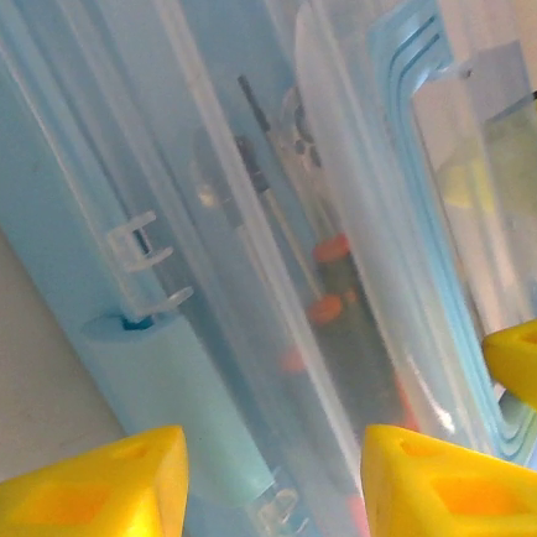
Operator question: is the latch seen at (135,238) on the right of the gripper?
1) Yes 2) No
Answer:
2
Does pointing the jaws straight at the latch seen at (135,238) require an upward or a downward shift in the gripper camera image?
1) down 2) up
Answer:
2
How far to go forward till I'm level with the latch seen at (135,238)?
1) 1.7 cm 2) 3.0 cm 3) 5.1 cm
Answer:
2
